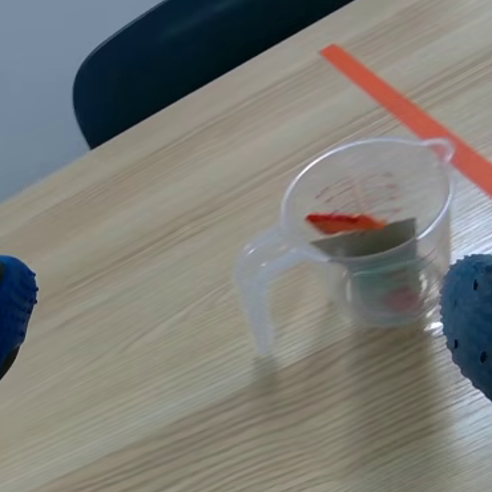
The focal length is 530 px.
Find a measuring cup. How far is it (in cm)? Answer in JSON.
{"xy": [388, 180], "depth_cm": 31.9}
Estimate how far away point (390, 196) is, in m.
0.33
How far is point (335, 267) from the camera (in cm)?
27.5
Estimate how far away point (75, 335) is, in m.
0.44
